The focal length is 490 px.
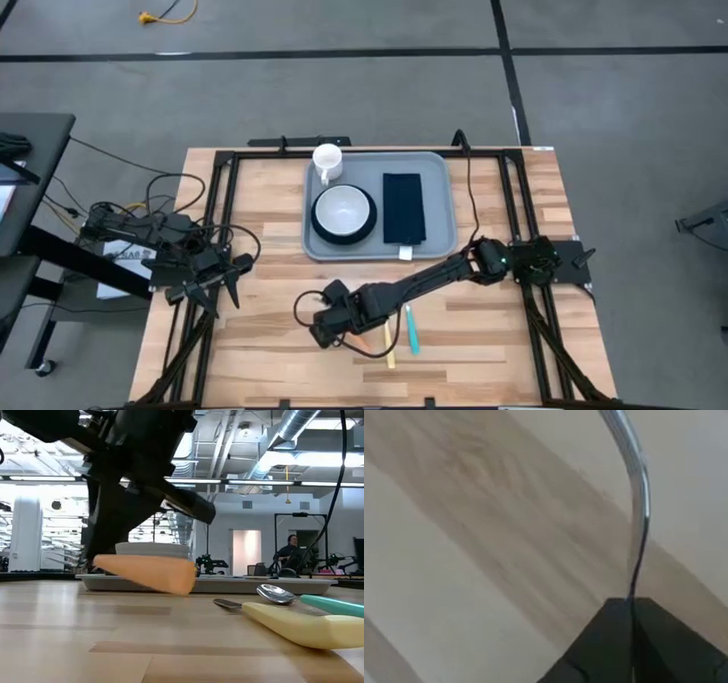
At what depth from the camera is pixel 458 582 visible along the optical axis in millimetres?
168

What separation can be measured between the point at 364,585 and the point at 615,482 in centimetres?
9.8

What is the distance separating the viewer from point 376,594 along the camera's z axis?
7.03 inches

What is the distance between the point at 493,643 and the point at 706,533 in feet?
0.254

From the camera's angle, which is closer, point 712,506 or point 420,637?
point 712,506

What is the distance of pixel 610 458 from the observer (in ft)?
0.499

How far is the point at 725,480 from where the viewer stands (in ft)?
0.462

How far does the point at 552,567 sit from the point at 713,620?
52mm

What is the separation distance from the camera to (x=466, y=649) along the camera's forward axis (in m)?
0.167

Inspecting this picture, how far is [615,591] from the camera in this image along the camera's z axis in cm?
15.1

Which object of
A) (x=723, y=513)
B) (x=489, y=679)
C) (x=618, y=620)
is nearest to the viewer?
(x=618, y=620)

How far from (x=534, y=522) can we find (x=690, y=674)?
0.098m

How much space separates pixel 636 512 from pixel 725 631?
0.044 meters

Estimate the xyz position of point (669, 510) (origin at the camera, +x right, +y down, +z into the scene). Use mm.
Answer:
(38, -11, 146)

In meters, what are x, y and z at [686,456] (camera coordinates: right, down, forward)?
(0.043, -0.027, 0.145)

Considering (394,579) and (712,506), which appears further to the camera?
(394,579)

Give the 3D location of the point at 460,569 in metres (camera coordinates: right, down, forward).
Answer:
(-0.029, 0.007, 0.168)

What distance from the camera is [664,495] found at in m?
0.146

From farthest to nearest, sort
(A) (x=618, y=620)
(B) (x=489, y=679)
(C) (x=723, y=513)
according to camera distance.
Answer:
(B) (x=489, y=679), (C) (x=723, y=513), (A) (x=618, y=620)

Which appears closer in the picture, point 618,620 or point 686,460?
point 618,620

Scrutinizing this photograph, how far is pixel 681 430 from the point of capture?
145mm

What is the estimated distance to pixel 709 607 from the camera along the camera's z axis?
142mm

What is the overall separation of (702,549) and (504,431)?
0.075 metres
